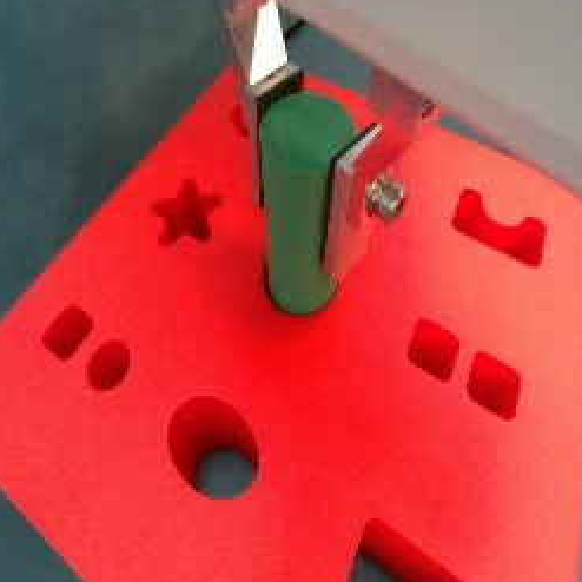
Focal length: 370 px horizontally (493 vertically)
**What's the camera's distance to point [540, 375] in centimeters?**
14.9 cm

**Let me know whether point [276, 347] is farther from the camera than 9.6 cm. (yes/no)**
Yes

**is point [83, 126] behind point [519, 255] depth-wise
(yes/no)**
Yes

